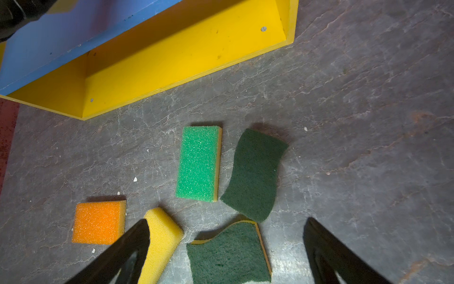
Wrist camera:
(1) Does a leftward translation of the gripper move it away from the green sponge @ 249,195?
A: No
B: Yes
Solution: B
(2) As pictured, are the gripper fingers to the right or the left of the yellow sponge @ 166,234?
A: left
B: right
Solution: B
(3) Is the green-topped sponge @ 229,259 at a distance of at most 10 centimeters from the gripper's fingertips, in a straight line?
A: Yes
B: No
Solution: B
